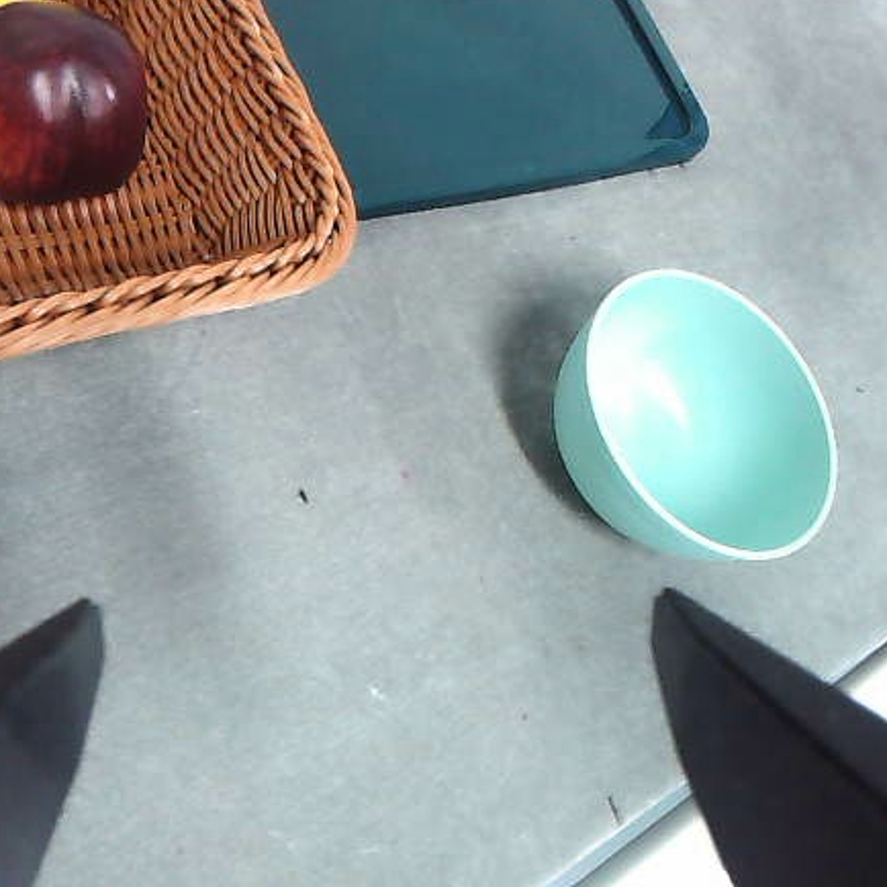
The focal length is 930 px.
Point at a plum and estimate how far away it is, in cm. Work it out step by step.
Pixel: (43, 101)
Endpoints: (45, 1), (45, 203)
Span in pixels = 203 - 1 = 202 px
True span ≈ 6.2 cm
Distance from the camera = focal length × true span / span in pixels = 930 × 6.2 / 202 = 28.5 cm
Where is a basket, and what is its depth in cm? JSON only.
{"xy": [266, 213], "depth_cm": 32.6}
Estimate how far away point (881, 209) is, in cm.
56.6
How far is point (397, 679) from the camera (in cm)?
32.2
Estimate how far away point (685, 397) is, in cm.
43.5
